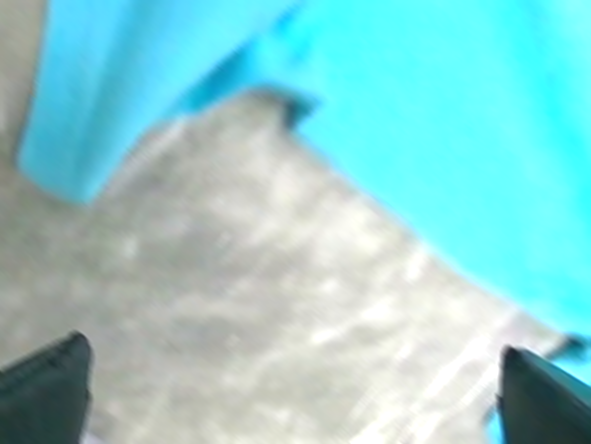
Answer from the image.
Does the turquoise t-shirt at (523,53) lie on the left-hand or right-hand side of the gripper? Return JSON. {"answer": "right"}
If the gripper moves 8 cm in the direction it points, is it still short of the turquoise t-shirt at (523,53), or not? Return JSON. {"answer": true}
